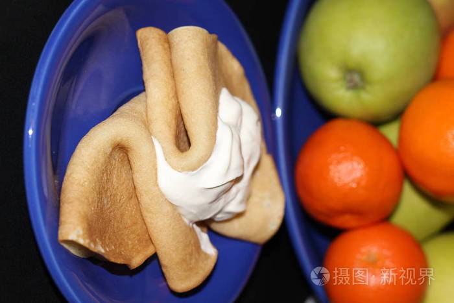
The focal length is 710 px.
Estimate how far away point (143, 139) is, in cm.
39.9
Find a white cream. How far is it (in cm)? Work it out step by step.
Position in the image: (218, 170)
Opposite edges: (188, 223), (250, 106)
Size in pixels = √((250 - 188)² + (223 - 106)²) = 132 px
Real size ≈ 7.9 cm
Depth = focal length × real size / size in pixels = 710 × 7.9 / 132 = 42.5 cm
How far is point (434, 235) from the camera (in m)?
0.539
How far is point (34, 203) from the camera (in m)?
0.380
